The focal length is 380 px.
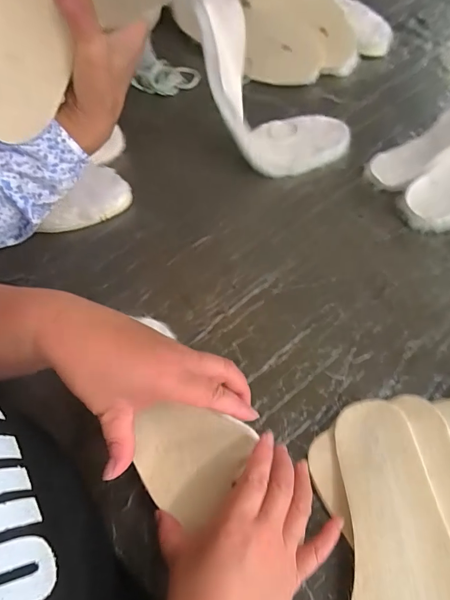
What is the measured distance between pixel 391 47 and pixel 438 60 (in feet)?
0.27

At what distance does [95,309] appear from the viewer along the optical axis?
29.4 centimetres

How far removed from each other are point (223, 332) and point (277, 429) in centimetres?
12.5

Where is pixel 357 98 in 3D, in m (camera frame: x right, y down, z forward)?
(0.214, -0.295, 0.654)

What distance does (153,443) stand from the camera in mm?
316

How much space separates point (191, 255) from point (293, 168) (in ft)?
0.64

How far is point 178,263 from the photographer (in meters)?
0.48

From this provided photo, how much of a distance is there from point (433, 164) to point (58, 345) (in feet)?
1.57

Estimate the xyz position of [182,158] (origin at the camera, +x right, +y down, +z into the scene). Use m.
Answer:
(-0.053, -0.184, 0.613)

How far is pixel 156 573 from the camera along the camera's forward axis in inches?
10.55

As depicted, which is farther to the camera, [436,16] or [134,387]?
[436,16]

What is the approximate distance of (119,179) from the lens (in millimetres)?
571

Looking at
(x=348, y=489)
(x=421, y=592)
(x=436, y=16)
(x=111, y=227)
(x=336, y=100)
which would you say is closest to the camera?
(x=421, y=592)

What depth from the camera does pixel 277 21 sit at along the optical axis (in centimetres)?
70.3

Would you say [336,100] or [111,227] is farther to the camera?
[336,100]

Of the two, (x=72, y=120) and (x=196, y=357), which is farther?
(x=72, y=120)

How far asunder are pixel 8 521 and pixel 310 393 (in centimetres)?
25.9

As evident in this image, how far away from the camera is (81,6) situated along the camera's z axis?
350mm

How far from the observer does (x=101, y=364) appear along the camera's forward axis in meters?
0.26

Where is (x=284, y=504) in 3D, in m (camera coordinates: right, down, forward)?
(0.043, 0.149, 0.241)

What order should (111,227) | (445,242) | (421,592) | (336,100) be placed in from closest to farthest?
(421,592), (445,242), (111,227), (336,100)

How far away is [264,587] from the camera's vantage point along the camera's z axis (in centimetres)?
20.9

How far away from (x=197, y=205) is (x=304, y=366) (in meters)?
0.28
